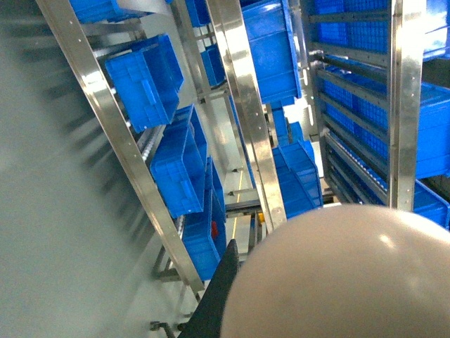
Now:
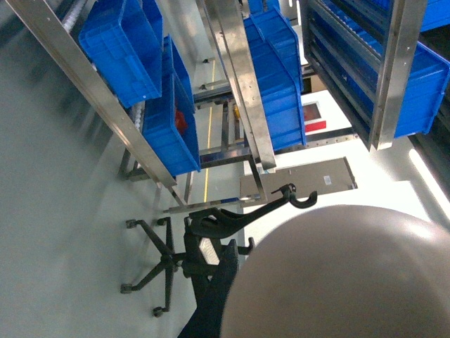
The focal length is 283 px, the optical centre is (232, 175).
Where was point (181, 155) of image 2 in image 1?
[212, 262]
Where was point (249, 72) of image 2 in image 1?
[278, 199]
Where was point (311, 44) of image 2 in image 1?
[330, 170]
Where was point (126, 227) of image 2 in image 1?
[150, 329]
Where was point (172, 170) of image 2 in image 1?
[202, 275]
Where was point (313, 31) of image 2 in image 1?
[330, 160]
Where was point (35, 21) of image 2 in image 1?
[124, 155]
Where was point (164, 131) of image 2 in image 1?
[201, 239]
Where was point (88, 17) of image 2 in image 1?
[157, 151]
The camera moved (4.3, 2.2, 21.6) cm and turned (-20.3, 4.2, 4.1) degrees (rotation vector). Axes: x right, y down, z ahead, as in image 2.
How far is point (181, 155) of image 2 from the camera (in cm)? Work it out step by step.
Match in image 1: (212, 262)
Lens distortion: small
Without the rotation = (212, 262) rotated by (20.3, -4.2, -4.1) degrees = (195, 161)
Parallax in x = 195 - 181 = 14 px
Pixels from centre = 195 - 232 = -37 px
Depth = (focal length × move right - pixels from centre × move ahead) / parallax = (283 × 4.3 - (-37) × 21.6) / 14 = (1216.9 - (-799.2)) / 14 = 2016.1 / 14 = 144.0 cm
